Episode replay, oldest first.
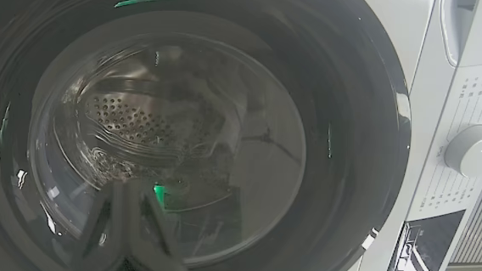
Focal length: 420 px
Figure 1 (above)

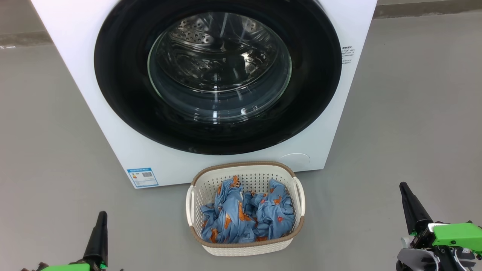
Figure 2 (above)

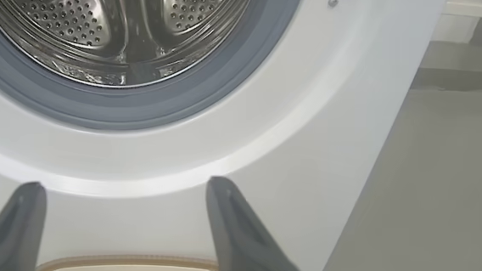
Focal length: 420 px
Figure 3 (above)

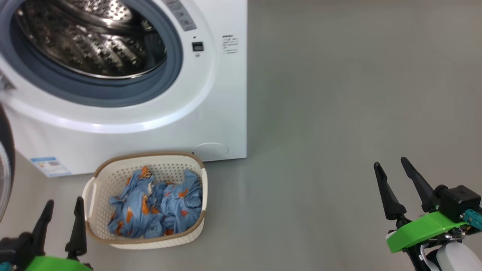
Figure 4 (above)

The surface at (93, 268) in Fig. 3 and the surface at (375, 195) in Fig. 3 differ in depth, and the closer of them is the surface at (93, 268) in Fig. 3.
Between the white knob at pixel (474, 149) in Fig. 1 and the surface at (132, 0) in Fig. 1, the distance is 36.4 cm.
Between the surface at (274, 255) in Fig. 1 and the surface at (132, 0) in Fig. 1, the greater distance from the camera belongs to the surface at (274, 255) in Fig. 1.
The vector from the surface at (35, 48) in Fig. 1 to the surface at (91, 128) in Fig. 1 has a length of 14.1 cm.
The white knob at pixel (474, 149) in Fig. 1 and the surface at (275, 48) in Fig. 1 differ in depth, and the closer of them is the surface at (275, 48) in Fig. 1.
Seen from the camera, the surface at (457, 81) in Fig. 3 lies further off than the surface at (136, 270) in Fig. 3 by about 88.9 cm.
